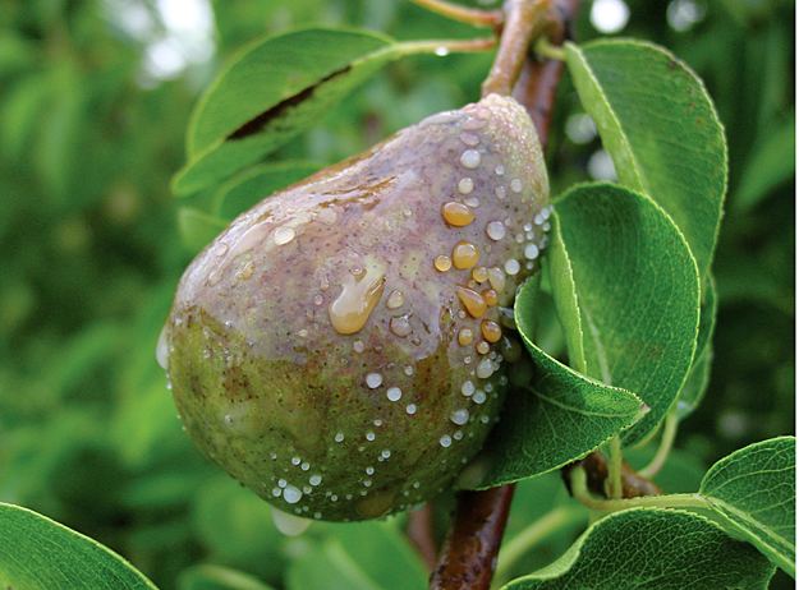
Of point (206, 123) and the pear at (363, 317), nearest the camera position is the pear at (363, 317).
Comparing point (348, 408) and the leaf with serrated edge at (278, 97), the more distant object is the leaf with serrated edge at (278, 97).
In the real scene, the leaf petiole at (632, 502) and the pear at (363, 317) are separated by 5.5 centimetres, point to point.
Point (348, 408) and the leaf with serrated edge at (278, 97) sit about 9.6 centimetres from each other.
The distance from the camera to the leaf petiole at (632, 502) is 25.3 centimetres.
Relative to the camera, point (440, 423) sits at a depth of 24.5 centimetres.
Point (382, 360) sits 24.0 centimetres from the camera.
